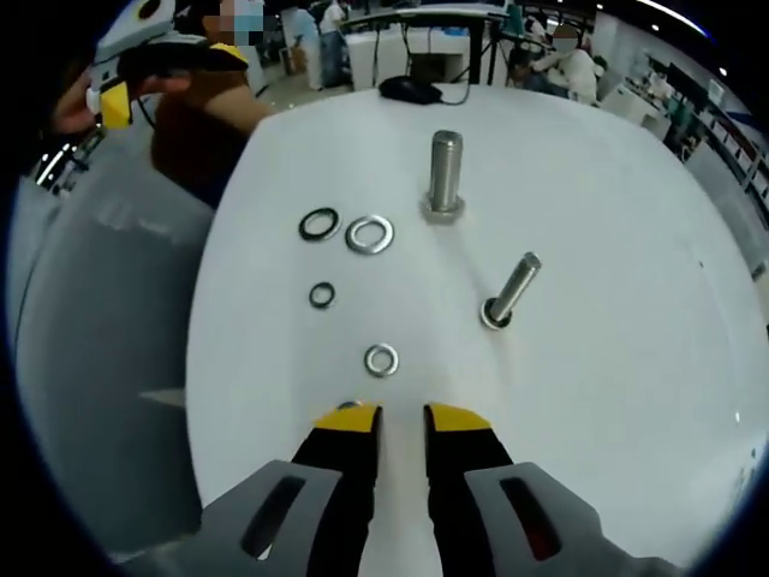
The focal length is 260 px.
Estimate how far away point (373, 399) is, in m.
0.130
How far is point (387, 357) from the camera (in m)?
0.141
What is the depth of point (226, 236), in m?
0.202
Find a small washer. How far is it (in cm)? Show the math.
Pixel: (382, 357)
Endpoints: (364, 361), (398, 361)
Size in pixels = 398 − 364 = 34 px
Real size ≈ 1.9 cm
Depth = focal length × real size / size in pixels = 260 × 1.9 / 34 = 14.5 cm
